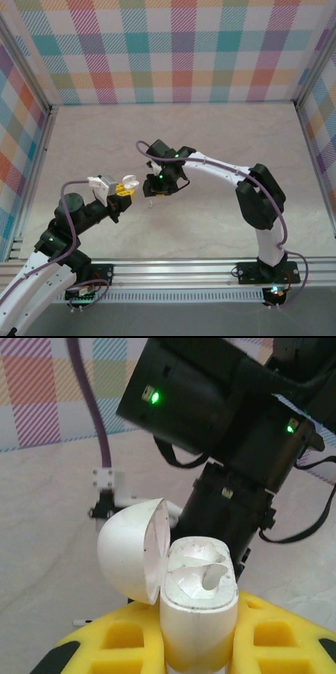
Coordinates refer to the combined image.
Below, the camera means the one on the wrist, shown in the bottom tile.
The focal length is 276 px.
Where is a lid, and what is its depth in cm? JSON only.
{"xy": [132, 549], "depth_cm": 6.4}
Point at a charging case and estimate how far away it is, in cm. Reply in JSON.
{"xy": [198, 600], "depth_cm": 6.3}
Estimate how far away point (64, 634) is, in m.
0.290
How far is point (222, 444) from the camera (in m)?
0.185
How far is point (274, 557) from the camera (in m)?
0.453
